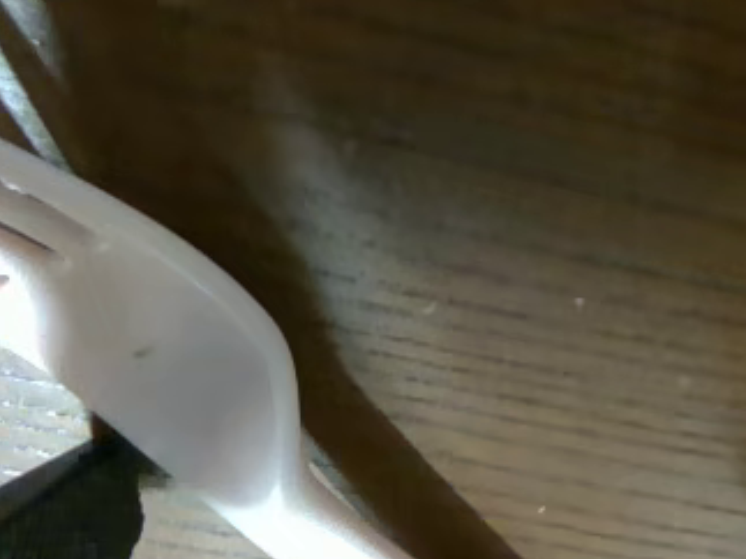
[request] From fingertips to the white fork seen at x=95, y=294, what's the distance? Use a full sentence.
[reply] Measured from the fingertips, the white fork seen at x=95, y=294 is 49 millimeters away.
